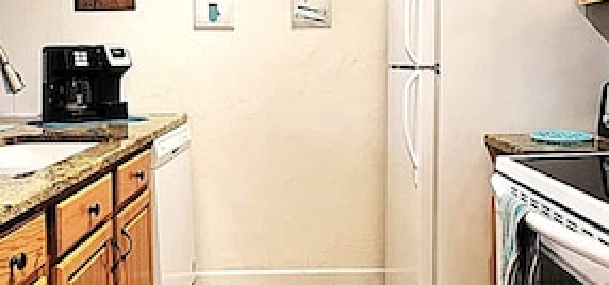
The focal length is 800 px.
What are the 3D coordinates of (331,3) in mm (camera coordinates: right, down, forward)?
(129, -678, 3829)

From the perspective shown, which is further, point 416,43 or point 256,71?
point 256,71

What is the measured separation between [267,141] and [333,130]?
1.08ft

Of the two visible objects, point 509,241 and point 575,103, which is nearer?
point 509,241

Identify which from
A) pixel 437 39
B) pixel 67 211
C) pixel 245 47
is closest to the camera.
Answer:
pixel 67 211

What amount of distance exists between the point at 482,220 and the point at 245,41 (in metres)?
1.63

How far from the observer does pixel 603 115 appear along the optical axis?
8.56 feet

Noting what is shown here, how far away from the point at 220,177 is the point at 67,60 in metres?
1.00

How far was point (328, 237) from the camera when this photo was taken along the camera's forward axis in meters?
3.99

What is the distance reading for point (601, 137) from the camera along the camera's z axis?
2619mm

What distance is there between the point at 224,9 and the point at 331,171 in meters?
0.95

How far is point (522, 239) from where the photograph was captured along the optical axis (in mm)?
1991

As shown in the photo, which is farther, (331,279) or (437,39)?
(331,279)

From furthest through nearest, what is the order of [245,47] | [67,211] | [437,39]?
1. [245,47]
2. [437,39]
3. [67,211]

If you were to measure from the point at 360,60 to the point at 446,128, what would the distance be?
1.24m

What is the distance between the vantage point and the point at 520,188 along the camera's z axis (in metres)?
2.05

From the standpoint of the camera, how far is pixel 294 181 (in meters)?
3.96

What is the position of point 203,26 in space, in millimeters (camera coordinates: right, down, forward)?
(-492, -567, 3855)

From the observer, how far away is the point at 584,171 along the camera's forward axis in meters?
1.97

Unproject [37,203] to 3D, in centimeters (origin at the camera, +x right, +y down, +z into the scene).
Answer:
(-53, 12, 162)

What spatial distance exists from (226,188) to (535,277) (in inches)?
86.2

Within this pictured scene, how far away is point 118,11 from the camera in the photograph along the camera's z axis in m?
3.84

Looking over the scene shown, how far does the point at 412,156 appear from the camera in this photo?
287cm
